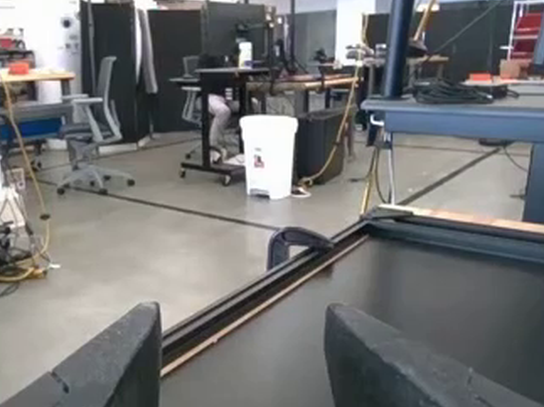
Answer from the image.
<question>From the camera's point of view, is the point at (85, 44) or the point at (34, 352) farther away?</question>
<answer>the point at (85, 44)</answer>
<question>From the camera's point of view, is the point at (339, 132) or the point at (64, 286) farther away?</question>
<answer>the point at (339, 132)</answer>
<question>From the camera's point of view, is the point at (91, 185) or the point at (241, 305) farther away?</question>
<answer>the point at (91, 185)</answer>
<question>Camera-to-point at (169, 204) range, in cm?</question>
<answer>403 cm</answer>
